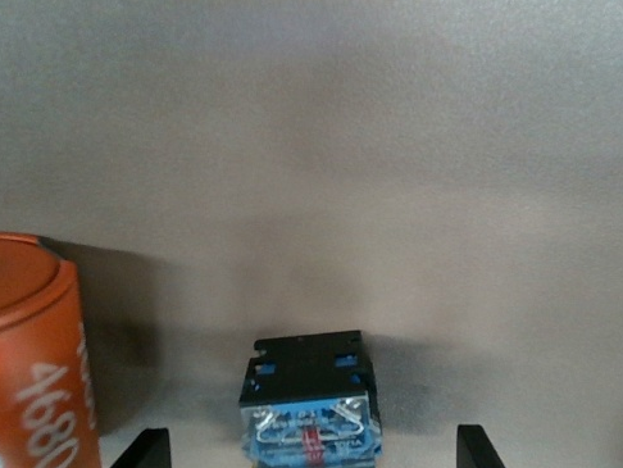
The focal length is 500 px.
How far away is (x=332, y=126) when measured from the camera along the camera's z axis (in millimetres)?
121

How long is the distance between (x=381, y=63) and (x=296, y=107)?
22 millimetres

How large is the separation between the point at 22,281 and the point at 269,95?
0.071 metres

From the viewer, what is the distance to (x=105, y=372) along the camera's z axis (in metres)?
0.156

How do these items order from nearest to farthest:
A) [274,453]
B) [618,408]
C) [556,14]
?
[556,14], [274,453], [618,408]

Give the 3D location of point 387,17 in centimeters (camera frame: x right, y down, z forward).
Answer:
(1.7, -4.8, 11.1)

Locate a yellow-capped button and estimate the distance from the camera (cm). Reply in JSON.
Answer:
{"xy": [313, 431], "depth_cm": 12.7}

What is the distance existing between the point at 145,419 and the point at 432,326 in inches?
3.86

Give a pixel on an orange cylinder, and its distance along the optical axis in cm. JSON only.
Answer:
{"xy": [4, 375], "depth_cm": 10.9}

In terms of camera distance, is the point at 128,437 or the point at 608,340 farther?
the point at 128,437

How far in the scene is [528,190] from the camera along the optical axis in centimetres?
12.7

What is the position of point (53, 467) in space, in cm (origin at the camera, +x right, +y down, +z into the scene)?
(-6.5, 5.9, 12.7)

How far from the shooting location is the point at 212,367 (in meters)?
0.154

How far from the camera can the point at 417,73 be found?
116 mm

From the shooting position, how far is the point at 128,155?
0.126 meters

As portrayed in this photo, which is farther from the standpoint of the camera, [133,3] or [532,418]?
[532,418]

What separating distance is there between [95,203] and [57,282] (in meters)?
0.023

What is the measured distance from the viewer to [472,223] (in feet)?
0.431

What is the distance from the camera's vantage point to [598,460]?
0.554 ft
